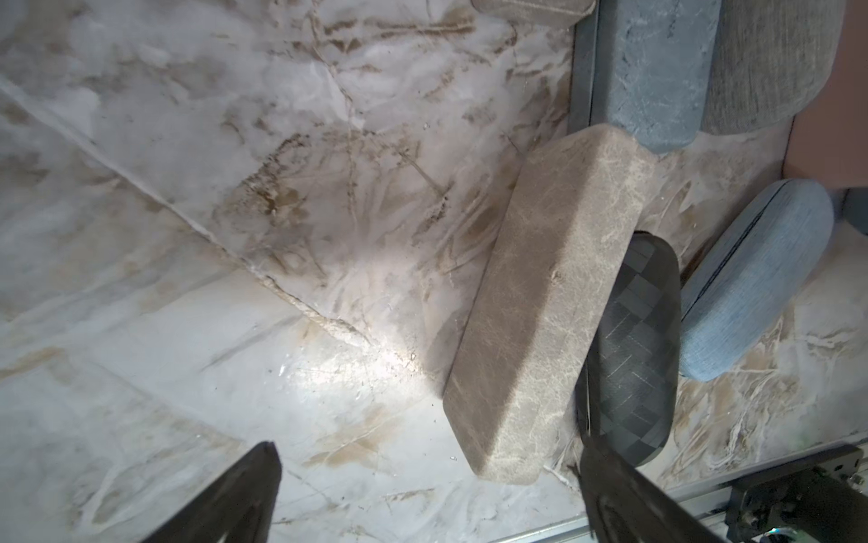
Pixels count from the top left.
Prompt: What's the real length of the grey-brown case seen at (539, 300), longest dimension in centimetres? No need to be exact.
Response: 15 centimetres.

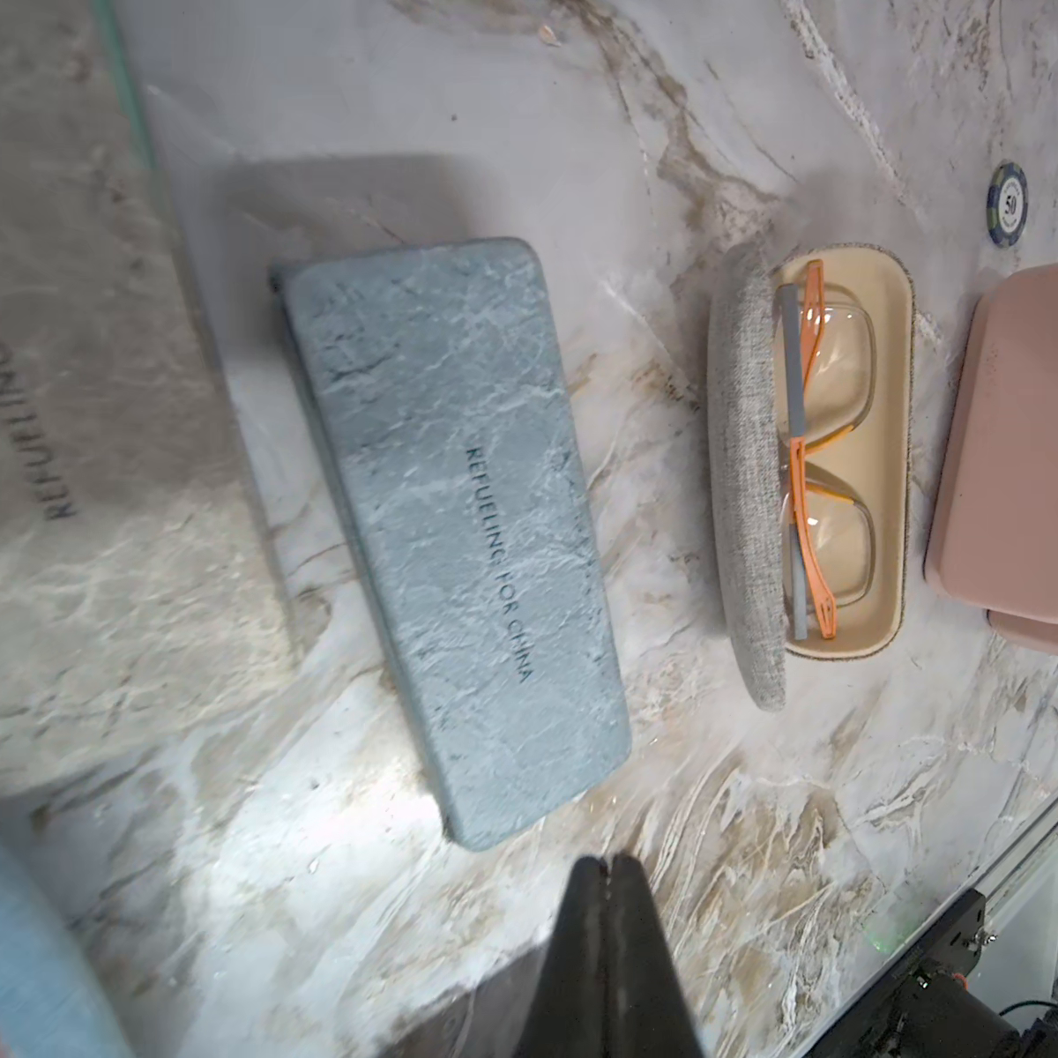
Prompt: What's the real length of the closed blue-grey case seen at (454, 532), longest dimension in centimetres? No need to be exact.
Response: 15 centimetres.

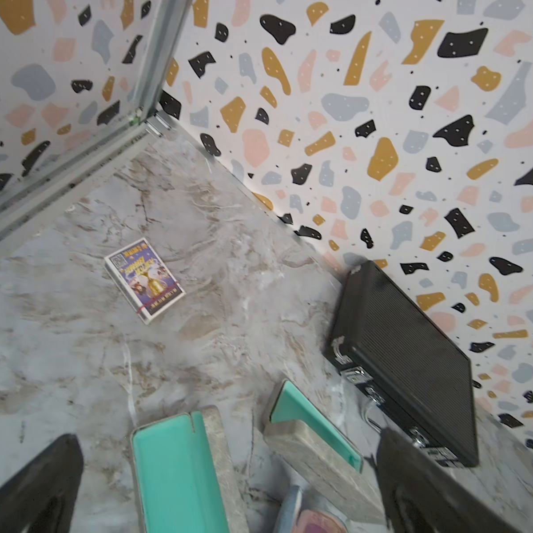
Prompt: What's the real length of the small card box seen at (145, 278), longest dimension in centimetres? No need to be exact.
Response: 9 centimetres.

